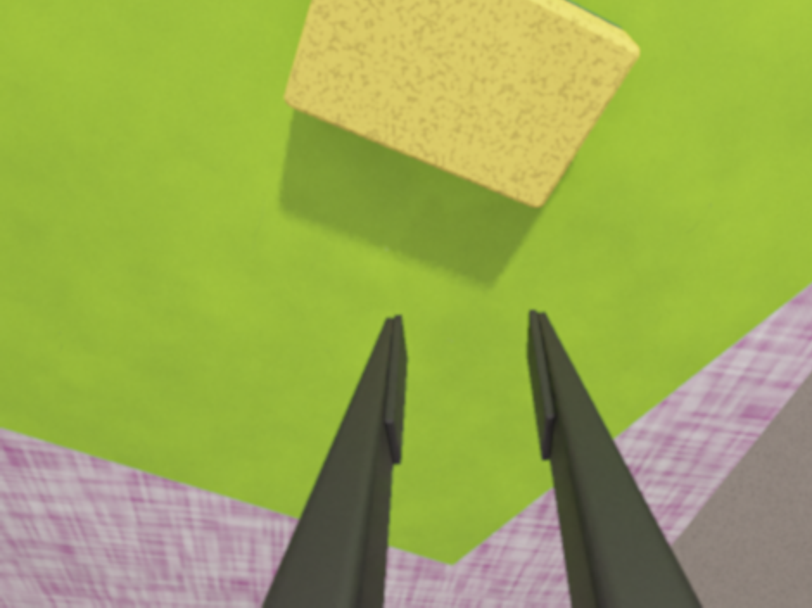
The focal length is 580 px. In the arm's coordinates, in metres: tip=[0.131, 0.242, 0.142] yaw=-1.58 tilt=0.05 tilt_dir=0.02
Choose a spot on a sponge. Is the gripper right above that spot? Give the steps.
Sponge: at (456, 63)
Where the gripper would land: (459, 161)
Error right in the image ≈ 0.001 m
Error up in the image ≈ 0.046 m
Image right, in the arm's axes = (cos(yaw), sin(yaw)) = (cos(-1.58), sin(-1.58)) = (-0.009, -1.000)
Image up, in the arm's axes = (-sin(yaw), cos(yaw)) = (1.000, -0.009)
Move = error right × image right + error up × image up = 0.001 × (-0.009, -1.000) + 0.046 × (1.000, -0.009) = (0.046, -0.001) m
Goal = tip + move = (0.131, 0.242) + (0.046, -0.001) = (0.177, 0.241) m
Distance to move = √(0.046² + (-0.001)²) = 0.046 m
Lined up (within 0.02 m)? 0.046 ≥ 0.02, so no
